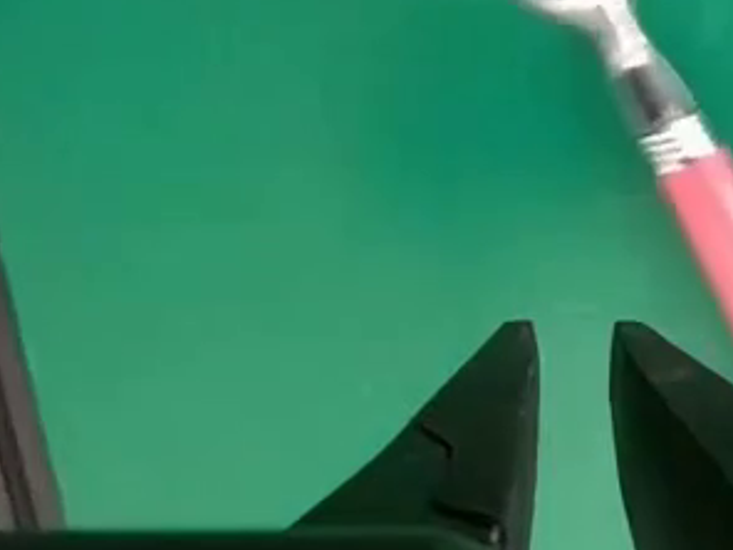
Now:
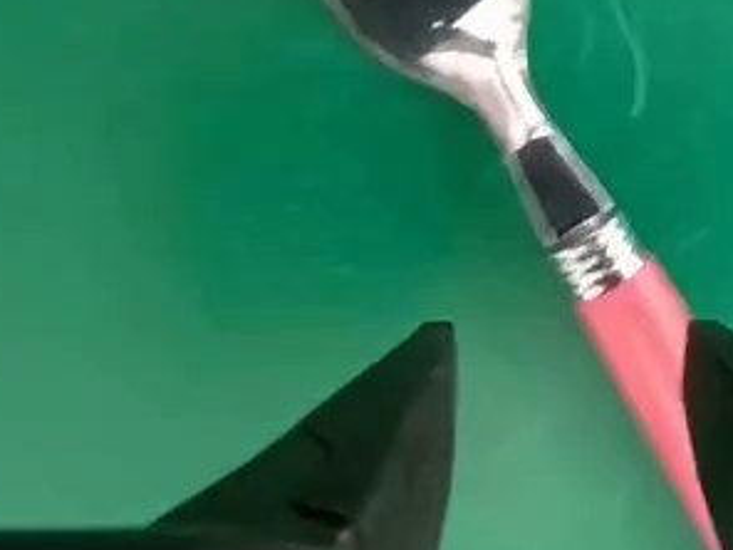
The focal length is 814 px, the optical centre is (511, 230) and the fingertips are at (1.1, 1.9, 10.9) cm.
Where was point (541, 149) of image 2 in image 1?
[638, 63]
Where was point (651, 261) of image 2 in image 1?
[723, 148]
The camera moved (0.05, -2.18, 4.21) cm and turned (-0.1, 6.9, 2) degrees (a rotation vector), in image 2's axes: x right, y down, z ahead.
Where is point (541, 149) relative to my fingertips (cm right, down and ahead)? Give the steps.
Match in image 1: (638, 63)
Lens distortion: small
Without the rotation = (638, 63) rotated by (0.1, -6.9, -2) degrees = (533, 61)
Disparity in y = 61 − 149 = -88 px
Pixels from centre = 61 − 230 = -169 px
Depth = (focal length × move down − pixels from centre × move ahead) ÷ disparity = (814 × (-2.18) − (-169) × 4.21) ÷ (-88) = (-1774.52 − (-711.49)) ÷ (-88) = -1063.03 ÷ (-88) = 12.1 cm
Right of the camera = (x − centre x) × depth ÷ focal length = (541 − 511) × 12.1 ÷ 814 = 0.4 cm
Down from the camera = (y − centre y) × depth ÷ focal length = (149 − 230) × 12.1 ÷ 814 = -1.2 cm
Offset = (right, down, depth) − fingertips = (0.4, -1.2, 12.1) − (1.1, 1.9, 10.9) = (-0.7, -3.1, 1.2) cm
If I closed now, would that point be between the fingertips? no
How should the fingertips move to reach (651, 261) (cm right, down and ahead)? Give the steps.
Match in image 1: (723, 148)
Lens distortion: small
Without the rotation = (723, 148) rotated by (0.1, -6.9, -2) degrees = (618, 143)
Disparity in y = 143 − 261 = -118 px
Pixels from centre = 143 − 230 = -87 px
Depth = (focal length × move down − pixels from centre × move ahead) ÷ disparity = (814 × (-2.18) − (-87) × 4.21) ÷ (-118) = (-1774.52 − (-366.27)) ÷ (-118) = -1408.25 ÷ (-118) = 11.9 cm
Right of the camera = (x − centre x) × depth ÷ focal length = (651 − 511) × 11.9 ÷ 814 = 2.0 cm
Down from the camera = (y − centre y) × depth ÷ focal length = (261 − 230) × 11.9 ÷ 814 = 0.5 cm
Offset = (right, down, depth) − fingertips = (2.0, 0.5, 11.9) − (1.1, 1.9, 10.9) = (0.9, -1.4, 1.0) cm
If I closed now, would that point be between the fingertips? maybe
